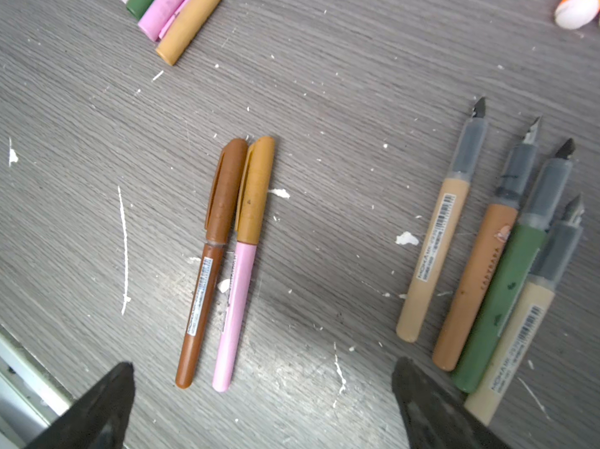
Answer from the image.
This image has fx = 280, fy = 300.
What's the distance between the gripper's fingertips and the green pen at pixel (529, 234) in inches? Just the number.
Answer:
5.4
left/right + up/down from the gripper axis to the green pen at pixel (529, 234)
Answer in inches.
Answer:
4.9 right, 0.8 up
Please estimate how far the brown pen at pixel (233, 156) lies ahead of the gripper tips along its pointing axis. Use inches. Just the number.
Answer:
3.9
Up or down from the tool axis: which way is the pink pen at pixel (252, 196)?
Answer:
up
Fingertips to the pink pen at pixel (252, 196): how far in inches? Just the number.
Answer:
3.5
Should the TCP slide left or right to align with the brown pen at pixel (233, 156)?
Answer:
left
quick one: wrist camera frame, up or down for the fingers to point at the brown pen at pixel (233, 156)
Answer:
up
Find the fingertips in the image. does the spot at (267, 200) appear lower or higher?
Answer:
higher
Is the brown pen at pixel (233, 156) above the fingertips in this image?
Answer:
yes
